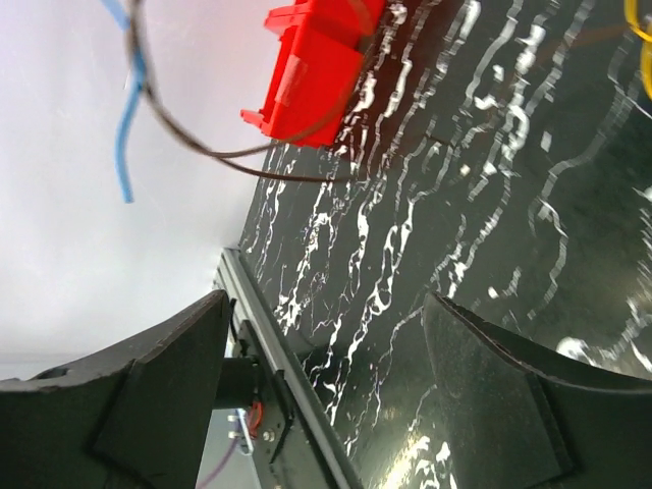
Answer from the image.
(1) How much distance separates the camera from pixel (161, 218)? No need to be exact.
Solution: I'd say 69 centimeters.
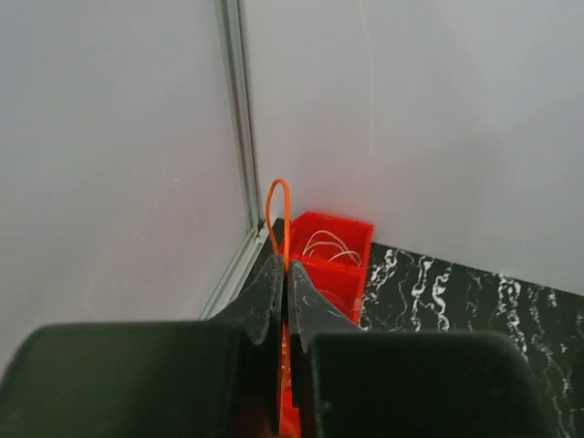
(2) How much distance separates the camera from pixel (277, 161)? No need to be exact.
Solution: I'd say 71 centimeters.
